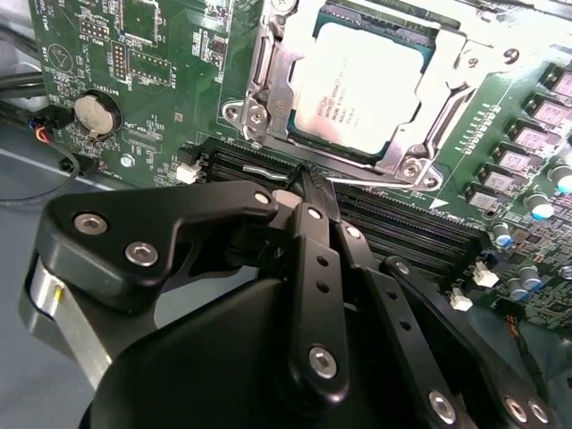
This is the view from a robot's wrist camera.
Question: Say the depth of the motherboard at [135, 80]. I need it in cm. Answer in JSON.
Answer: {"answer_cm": 16.2}

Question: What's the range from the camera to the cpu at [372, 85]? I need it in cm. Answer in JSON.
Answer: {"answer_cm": 13.3}

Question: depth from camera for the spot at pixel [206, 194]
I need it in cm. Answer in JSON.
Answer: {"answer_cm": 10.2}

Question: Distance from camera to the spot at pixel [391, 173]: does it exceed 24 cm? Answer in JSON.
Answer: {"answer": false}

